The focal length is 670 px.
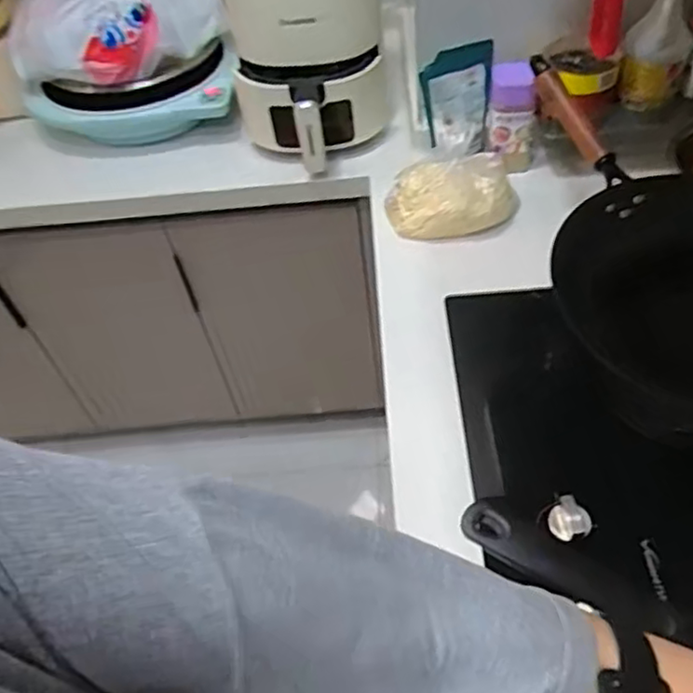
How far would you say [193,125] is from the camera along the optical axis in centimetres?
106.9

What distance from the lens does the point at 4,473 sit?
9.13 inches

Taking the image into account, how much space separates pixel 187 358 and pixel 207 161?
0.42m

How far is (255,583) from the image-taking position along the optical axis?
263 mm

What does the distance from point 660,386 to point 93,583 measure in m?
0.72

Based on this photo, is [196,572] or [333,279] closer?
[196,572]

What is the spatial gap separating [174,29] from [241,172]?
239 mm

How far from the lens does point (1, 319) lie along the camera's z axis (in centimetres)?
126.4

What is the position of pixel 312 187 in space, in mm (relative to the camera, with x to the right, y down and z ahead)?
(-54, -255, 1067)

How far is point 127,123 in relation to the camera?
103.7cm

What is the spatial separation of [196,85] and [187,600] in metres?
0.95

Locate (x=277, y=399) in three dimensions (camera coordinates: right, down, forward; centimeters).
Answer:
(-14.6, 11.2, 143.2)

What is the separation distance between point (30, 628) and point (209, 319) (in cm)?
108.8

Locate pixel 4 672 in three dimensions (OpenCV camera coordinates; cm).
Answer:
(-10.2, 9.8, 20.8)

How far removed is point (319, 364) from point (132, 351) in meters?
0.37

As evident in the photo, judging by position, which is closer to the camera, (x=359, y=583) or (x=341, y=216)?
(x=359, y=583)

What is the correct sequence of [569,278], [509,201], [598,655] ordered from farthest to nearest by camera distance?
[509,201], [569,278], [598,655]

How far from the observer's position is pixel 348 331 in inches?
50.32

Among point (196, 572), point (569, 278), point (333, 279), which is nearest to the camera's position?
point (196, 572)

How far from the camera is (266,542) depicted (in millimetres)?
281

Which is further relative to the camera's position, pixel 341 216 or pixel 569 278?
pixel 341 216

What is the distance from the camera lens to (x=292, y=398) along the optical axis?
143.7cm

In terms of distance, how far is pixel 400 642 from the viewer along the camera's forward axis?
0.29 metres
